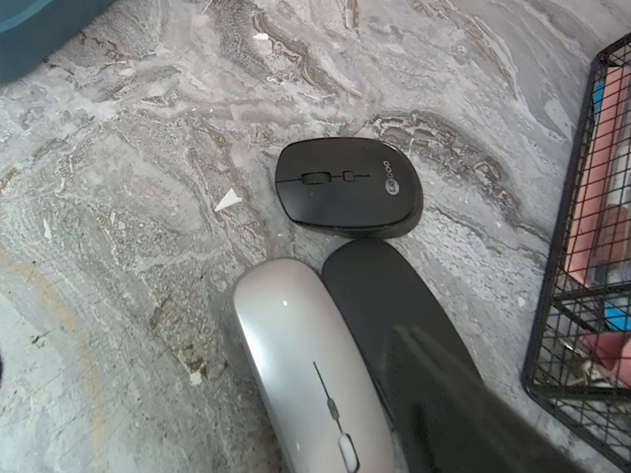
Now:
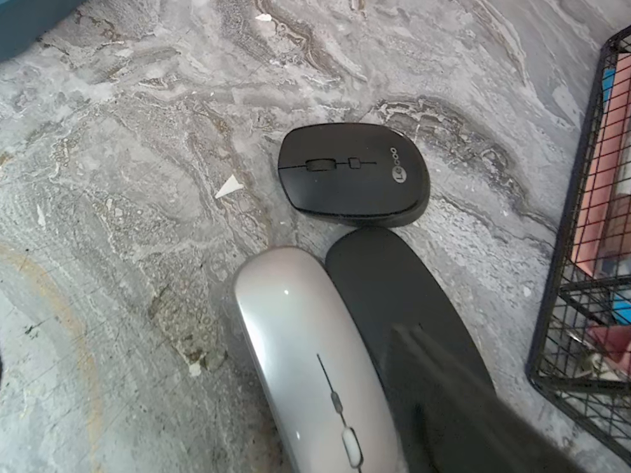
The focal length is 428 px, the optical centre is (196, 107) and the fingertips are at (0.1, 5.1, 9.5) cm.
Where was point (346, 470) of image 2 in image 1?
out of view
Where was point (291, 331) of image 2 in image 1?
[289, 340]
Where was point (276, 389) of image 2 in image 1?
[274, 396]
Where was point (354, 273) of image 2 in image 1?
[350, 283]
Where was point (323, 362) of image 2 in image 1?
[319, 370]
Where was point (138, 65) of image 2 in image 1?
[140, 83]
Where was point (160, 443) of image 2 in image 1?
[162, 450]
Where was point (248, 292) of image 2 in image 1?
[246, 302]
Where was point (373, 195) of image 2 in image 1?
[367, 207]
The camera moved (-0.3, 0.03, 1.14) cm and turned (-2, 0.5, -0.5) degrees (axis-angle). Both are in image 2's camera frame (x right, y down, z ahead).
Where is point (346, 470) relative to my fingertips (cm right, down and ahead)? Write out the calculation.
Match in image 1: out of view, so can't triangulate
Estimated depth ~ 19.4 cm
Right of the camera ~ 6.8 cm
Down from the camera ~ 15.4 cm
From the fingertips = (right, down, depth) - fingertips = (6.8, 15.4, 19.4) - (0.1, 5.1, 9.5) = (6.7, 10.3, 9.9) cm
Between the fingers? no
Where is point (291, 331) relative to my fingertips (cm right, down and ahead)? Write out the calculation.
Match in image 1: (289, 340)
Lens distortion: small, but non-square pixels can throw off triangulation
Estimated depth ~ 21.3 cm
Right of the camera ~ 4.8 cm
Down from the camera ~ 10.4 cm
From the fingertips = (right, down, depth) - fingertips = (4.8, 10.4, 21.3) - (0.1, 5.1, 9.5) = (4.7, 5.3, 11.8) cm
Between the fingers? no
